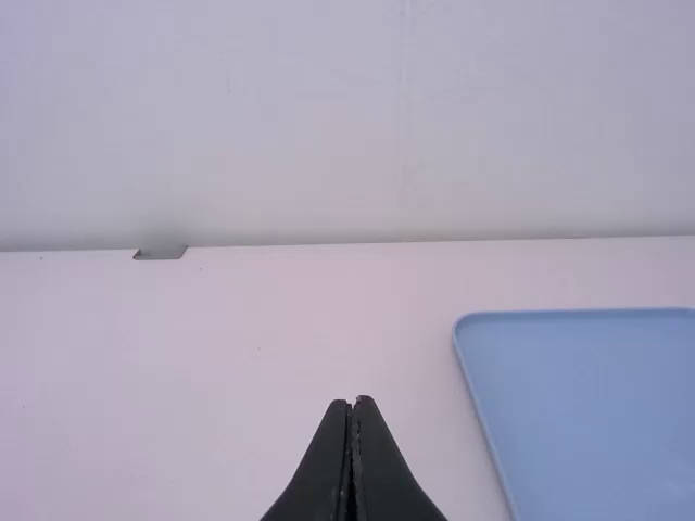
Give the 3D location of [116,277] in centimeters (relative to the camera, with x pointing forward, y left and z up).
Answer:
(51.8, 28.4, -1.4)

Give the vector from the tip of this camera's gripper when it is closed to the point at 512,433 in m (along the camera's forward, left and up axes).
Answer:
(0.215, -0.119, -0.088)

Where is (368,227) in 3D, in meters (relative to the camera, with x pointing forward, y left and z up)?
(0.592, -0.027, 0.053)

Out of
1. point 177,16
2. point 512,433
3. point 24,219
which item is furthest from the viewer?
point 24,219

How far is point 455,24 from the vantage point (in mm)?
470

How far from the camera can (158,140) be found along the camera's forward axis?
0.53 m

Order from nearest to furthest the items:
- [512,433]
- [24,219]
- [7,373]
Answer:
1. [512,433]
2. [7,373]
3. [24,219]

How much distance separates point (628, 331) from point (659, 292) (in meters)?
0.11

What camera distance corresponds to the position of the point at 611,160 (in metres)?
0.55

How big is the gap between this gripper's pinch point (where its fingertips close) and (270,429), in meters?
0.26

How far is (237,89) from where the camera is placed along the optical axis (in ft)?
1.65

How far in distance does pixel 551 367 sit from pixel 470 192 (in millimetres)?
273

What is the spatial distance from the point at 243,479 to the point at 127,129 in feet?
1.45

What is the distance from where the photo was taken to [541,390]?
34.9 centimetres

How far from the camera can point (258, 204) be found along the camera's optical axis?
0.57m

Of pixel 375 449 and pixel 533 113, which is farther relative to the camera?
pixel 533 113

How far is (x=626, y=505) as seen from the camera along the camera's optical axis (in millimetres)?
265

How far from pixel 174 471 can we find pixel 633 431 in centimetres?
33.4

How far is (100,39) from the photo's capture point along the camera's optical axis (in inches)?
18.69

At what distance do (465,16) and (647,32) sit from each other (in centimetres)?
20.9

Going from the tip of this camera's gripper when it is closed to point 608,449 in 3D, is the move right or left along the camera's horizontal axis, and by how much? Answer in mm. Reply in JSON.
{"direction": "right", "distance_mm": 183}

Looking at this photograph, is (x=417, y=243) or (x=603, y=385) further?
(x=417, y=243)

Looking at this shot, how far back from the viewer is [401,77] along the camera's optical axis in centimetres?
49.7

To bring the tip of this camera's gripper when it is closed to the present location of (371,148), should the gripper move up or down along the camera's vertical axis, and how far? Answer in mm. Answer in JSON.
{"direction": "up", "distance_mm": 183}

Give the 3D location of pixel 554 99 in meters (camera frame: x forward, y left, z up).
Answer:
(0.511, -0.248, 0.201)

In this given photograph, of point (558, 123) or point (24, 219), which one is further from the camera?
point (24, 219)

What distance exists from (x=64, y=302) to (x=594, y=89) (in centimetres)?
66.4
